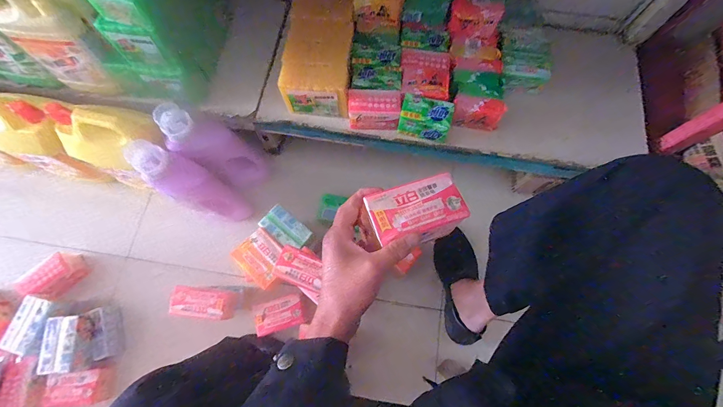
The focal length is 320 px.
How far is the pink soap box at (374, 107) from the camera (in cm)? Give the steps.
Edge pixels: (347, 109), (401, 109)
True span ≈ 11.7 cm
Apparent span = 401 - 347 = 54 px
Distance from the camera = focal length · true span / apparent span = 320 · 11.7 / 54 = 69.3 cm
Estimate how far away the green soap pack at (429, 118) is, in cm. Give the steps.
Edge pixels: (400, 113), (451, 123)
True span ≈ 11.4 cm
Apparent span = √((451 - 400)² + (123 - 113)²) = 52 px
Distance from the camera = focal length · true span / apparent span = 320 · 11.4 / 52 = 70.2 cm
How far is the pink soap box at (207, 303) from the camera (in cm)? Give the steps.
Edge pixels: (169, 298), (235, 305)
True span ≈ 14.0 cm
Apparent span = √((235 - 169)² + (305 - 298)²) = 66 px
Distance from the camera = focal length · true span / apparent span = 320 · 14.0 / 66 = 67.9 cm
